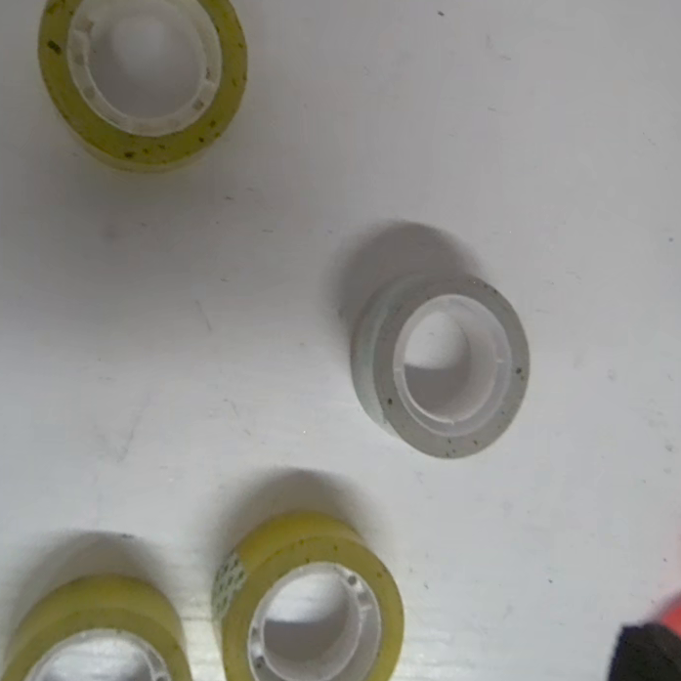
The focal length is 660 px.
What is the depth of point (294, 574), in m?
0.167
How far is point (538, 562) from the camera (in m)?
0.203
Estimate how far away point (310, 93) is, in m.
0.182
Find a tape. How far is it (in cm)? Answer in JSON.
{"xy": [306, 671], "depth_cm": 17.4}
